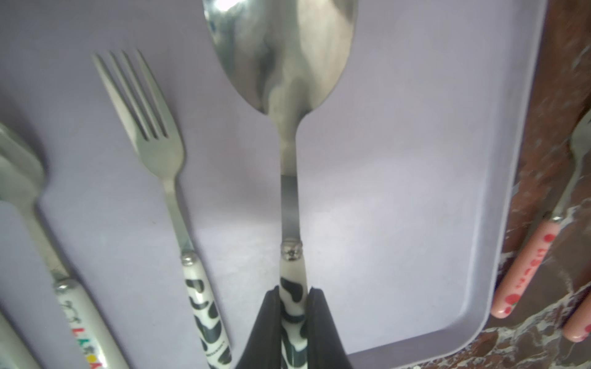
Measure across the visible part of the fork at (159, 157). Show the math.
True size ≈ 16.5 cm
Opposite edges: (120, 55), (228, 339)
Apparent size = √((228 − 120)² + (339 − 55)²) = 304 px
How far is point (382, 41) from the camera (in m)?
0.106
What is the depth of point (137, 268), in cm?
12.0
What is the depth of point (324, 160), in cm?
11.8
